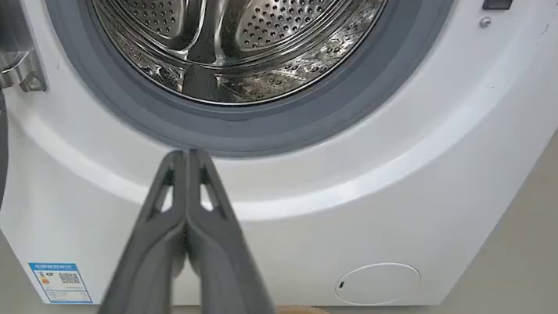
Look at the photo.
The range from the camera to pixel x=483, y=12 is 37 cm.
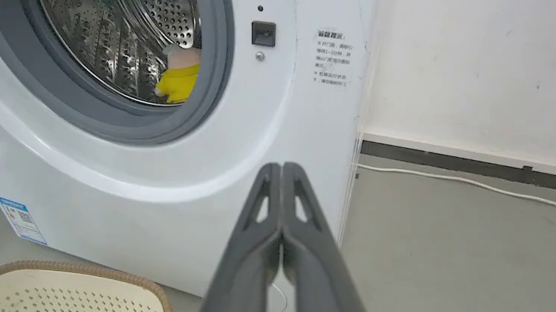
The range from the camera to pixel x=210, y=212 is 49 cm.
